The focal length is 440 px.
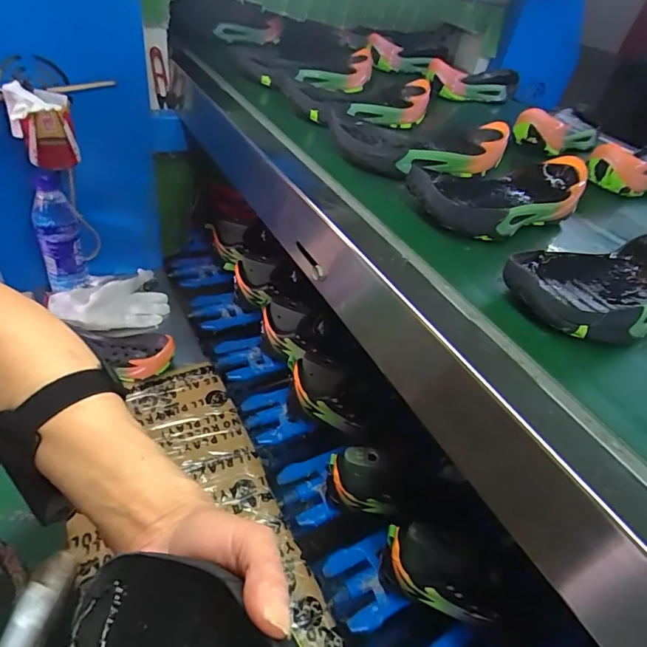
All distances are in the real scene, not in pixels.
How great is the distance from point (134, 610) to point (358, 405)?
0.465 m

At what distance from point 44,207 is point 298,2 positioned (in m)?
0.537

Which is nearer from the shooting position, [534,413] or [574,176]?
[534,413]

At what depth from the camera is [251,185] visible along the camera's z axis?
552mm

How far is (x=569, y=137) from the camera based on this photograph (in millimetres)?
666

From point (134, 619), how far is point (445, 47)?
1113 mm

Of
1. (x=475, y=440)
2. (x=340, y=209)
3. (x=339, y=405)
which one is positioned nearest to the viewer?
(x=475, y=440)

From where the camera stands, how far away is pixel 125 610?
0.721ft

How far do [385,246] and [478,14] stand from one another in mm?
796

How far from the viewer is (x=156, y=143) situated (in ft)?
2.460

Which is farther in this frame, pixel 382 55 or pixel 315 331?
pixel 382 55

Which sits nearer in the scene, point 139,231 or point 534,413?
point 534,413

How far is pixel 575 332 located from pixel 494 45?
0.896 metres

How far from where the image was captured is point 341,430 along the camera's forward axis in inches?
27.37

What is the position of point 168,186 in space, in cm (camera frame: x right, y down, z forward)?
(-30.9, -27.4, 88.1)

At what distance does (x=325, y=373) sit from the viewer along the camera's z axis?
66.6cm

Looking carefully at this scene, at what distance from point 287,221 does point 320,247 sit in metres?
0.084

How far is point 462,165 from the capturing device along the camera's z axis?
0.536 meters

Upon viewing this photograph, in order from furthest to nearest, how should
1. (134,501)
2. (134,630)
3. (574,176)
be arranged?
(574,176) → (134,501) → (134,630)

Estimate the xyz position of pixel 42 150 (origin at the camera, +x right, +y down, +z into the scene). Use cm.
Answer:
(-39.8, -24.5, 62.4)

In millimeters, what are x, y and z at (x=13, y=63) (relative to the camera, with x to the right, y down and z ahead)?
(-426, -357, 607)

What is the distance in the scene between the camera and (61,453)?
0.887 ft

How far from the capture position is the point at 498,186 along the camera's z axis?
491 millimetres
